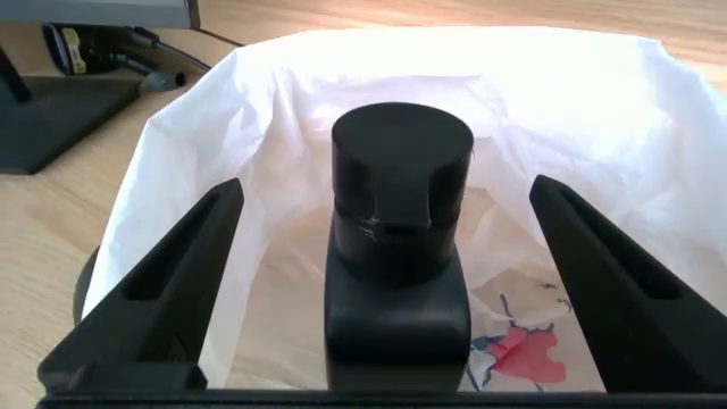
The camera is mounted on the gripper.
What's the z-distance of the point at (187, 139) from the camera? 5.7 inches from the camera.
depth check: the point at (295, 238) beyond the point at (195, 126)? yes
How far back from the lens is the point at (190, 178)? Close to 5.8 inches.
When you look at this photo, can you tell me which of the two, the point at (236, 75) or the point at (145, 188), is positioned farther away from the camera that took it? It would be the point at (236, 75).
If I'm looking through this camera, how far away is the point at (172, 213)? 5.3 inches or so.
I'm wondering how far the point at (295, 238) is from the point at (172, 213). 4.6 inches
